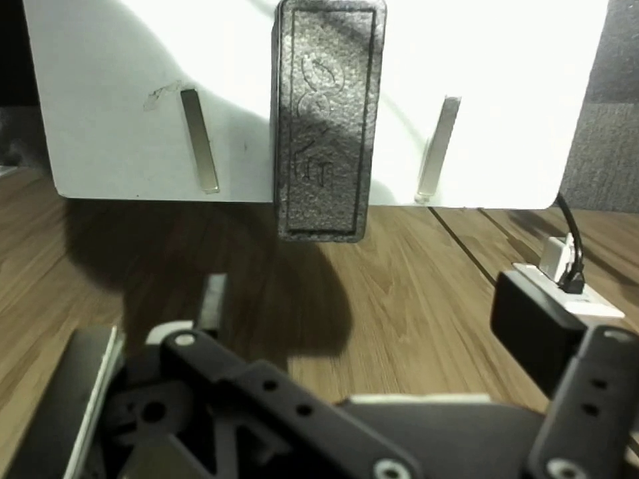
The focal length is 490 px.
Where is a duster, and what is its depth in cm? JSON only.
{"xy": [327, 126], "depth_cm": 24.5}
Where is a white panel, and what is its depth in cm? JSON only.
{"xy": [117, 146], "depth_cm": 29.5}
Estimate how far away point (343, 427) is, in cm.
7.8
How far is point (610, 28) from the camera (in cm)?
29.5
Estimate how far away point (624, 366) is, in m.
0.103
